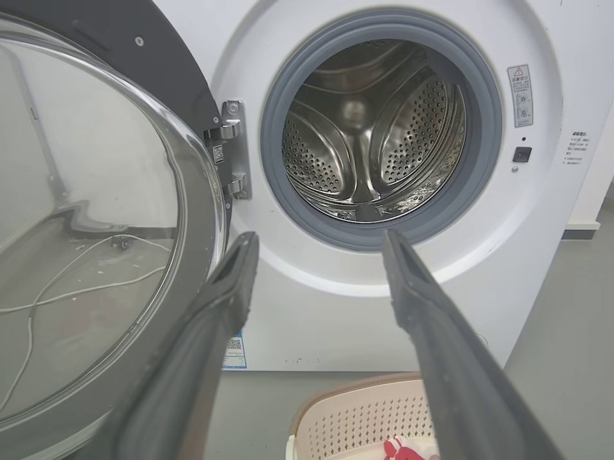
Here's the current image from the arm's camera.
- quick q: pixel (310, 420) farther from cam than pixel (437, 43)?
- Yes.
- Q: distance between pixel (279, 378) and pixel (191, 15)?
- 65.4 cm.
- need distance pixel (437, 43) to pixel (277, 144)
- 24.5 cm.
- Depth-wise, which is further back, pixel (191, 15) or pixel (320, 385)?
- Pixel (320, 385).
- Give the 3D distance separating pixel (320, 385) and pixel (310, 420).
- 18.1 cm.
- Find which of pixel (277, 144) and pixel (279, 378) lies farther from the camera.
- Pixel (279, 378).
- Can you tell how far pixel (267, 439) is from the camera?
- 57.3 cm.
